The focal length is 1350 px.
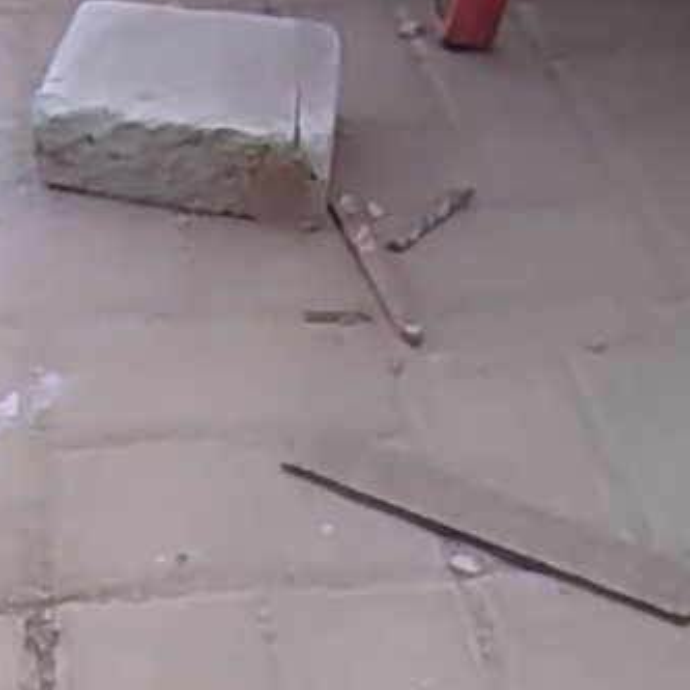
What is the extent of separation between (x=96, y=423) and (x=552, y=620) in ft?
0.85

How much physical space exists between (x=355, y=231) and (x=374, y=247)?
0.064ft

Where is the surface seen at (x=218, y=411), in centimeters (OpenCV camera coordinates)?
(-7.0, 3.7, 74.8)

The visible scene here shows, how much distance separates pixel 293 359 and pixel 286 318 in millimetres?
36

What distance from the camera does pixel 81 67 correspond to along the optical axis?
85.0 cm

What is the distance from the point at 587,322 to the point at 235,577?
0.28m

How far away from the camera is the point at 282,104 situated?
33.39 inches

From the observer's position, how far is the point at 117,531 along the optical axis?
0.68 meters

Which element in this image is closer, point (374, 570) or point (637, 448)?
point (374, 570)

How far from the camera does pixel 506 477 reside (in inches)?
28.72

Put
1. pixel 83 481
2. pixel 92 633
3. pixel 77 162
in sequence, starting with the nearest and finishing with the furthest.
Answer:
pixel 92 633 < pixel 83 481 < pixel 77 162

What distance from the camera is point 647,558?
709 millimetres

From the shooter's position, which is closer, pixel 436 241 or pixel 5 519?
pixel 5 519

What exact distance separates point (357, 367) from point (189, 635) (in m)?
0.20

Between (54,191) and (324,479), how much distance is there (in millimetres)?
293

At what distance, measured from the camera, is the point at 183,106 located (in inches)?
33.38

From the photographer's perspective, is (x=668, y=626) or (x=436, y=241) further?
(x=436, y=241)

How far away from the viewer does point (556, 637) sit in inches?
26.18

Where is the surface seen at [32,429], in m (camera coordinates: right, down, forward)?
(-0.172, 0.047, 0.731)

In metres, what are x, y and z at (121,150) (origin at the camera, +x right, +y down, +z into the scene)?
(-0.141, -0.123, 0.843)

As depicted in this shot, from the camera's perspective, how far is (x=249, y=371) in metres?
0.78

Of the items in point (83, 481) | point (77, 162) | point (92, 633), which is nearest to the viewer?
point (92, 633)

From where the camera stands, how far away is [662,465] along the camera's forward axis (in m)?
0.75
